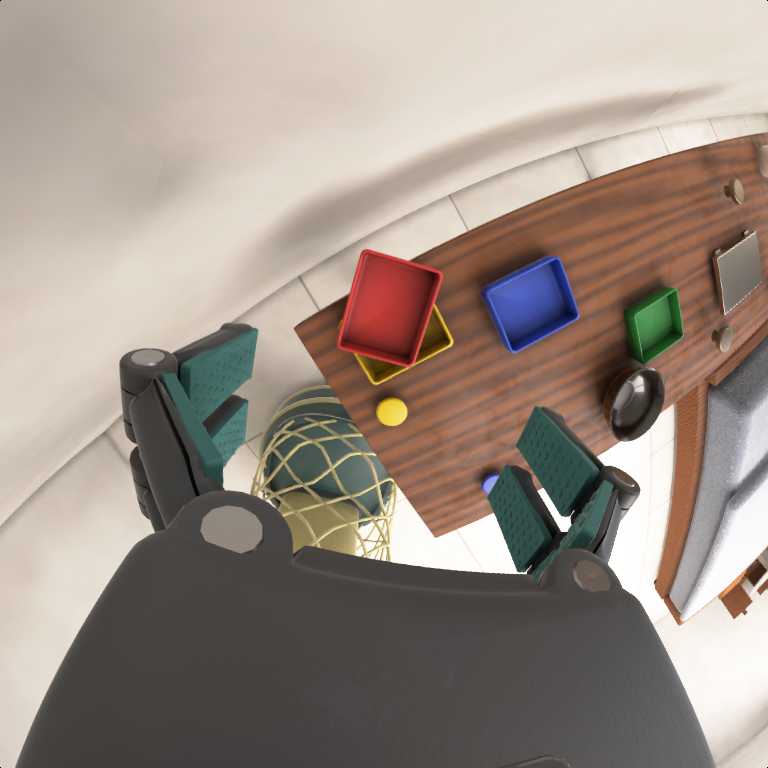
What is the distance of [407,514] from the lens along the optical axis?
1483mm

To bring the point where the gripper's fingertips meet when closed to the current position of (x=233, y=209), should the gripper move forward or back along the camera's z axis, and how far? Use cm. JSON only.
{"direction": "forward", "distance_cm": 9.8}

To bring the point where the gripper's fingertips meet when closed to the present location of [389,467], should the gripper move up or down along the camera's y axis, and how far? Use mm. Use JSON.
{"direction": "down", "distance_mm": 94}

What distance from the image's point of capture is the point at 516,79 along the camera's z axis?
187 mm

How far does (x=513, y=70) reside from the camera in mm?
167

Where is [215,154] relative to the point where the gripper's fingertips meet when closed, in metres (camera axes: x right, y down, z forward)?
(-0.095, -0.144, 0.005)

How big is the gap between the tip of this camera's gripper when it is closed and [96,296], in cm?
24.6

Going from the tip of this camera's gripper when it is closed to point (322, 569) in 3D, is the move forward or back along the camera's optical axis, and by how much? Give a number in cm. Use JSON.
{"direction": "back", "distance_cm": 9.2}

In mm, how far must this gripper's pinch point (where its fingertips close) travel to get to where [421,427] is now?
279

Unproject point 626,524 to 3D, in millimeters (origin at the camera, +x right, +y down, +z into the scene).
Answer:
(1624, 941, 1625)

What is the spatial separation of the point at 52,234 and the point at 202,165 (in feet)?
0.30

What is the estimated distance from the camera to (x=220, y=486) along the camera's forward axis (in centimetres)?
4.8

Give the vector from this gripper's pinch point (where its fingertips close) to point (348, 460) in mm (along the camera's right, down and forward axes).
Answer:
(-124, 248, 975)

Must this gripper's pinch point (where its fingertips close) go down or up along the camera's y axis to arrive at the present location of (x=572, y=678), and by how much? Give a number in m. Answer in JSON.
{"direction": "down", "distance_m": 0.017}

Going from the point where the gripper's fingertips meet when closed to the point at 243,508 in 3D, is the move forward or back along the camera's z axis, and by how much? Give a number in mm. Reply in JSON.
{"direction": "back", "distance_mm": 90}

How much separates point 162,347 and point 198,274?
14.88 inches

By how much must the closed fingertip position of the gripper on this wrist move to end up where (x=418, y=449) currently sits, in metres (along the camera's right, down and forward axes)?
(0.043, 0.068, 0.284)

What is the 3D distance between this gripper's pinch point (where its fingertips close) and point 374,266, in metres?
0.22

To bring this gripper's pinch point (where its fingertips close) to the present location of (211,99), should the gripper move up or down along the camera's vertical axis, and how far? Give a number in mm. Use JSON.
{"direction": "up", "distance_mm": 138}

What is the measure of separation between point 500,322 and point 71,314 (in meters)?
0.40
